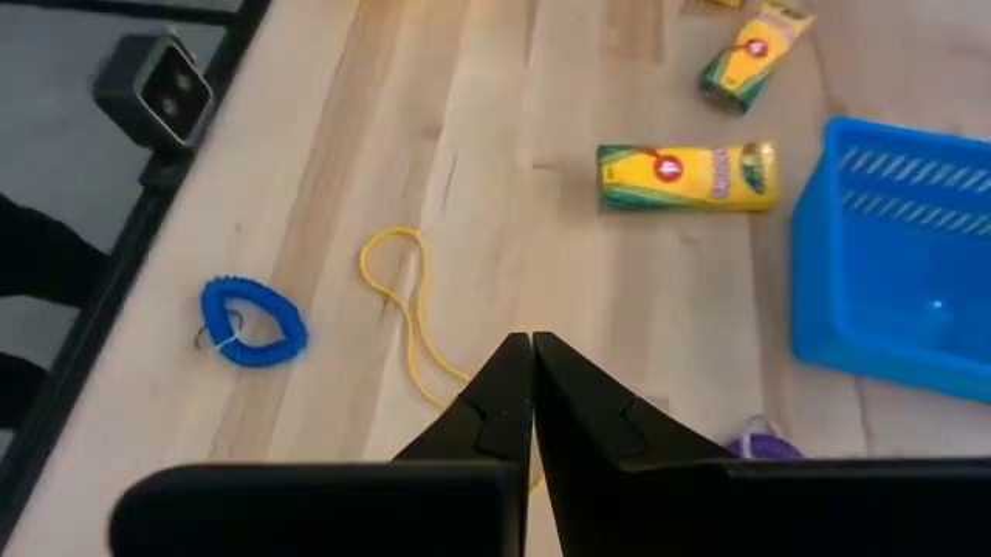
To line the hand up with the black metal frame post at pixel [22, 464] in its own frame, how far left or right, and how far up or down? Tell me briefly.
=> It's 0.222 m left and 0.104 m down.
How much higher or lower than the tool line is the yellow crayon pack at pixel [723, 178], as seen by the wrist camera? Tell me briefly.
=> Roughly 0.010 m up.
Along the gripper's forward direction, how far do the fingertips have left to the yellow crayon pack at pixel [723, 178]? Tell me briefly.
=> 0.169 m.
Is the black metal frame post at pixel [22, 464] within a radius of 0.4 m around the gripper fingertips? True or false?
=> True
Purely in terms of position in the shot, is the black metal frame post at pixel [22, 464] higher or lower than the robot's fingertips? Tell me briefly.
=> In the shot, the black metal frame post at pixel [22, 464] appears lower than the robot's fingertips.
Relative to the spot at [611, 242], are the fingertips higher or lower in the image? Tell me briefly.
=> In the image, the fingertips appear lower than the spot at [611, 242].
